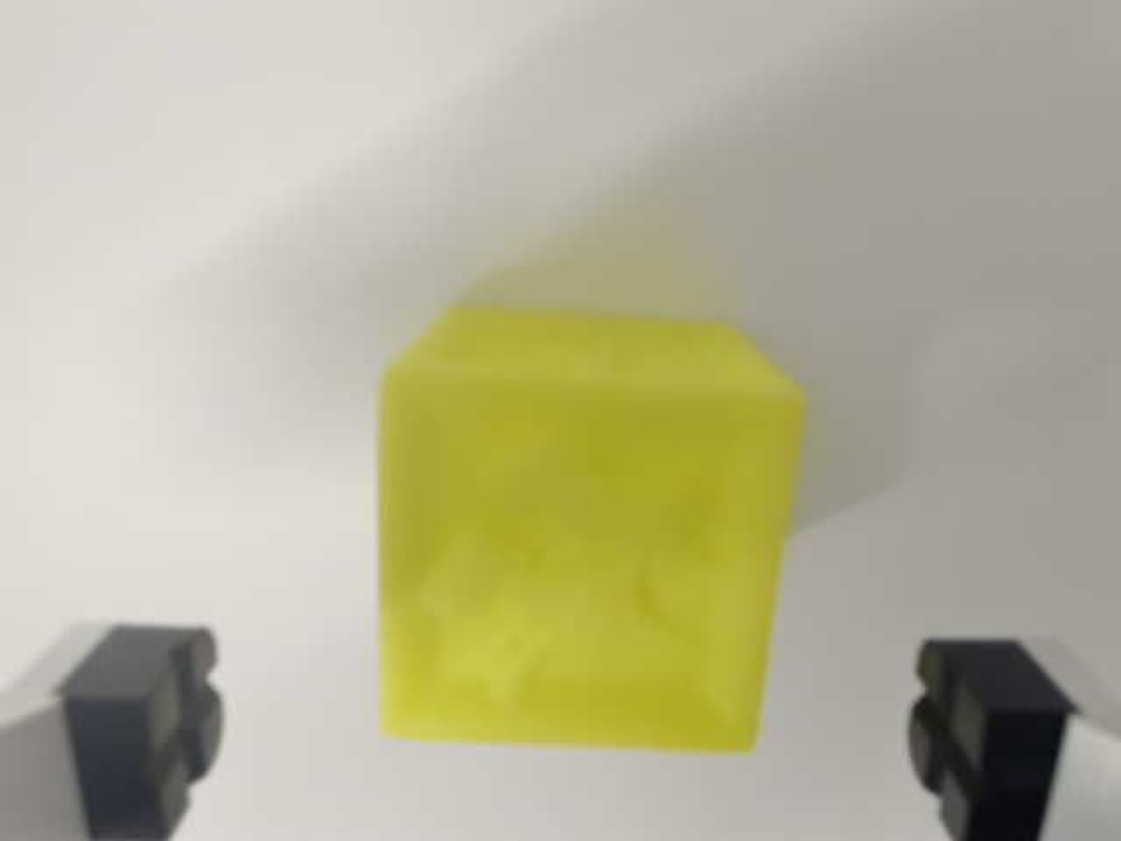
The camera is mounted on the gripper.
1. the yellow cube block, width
5.1 cm.
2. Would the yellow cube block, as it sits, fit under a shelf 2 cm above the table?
No.
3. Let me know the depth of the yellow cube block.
11.5 cm.
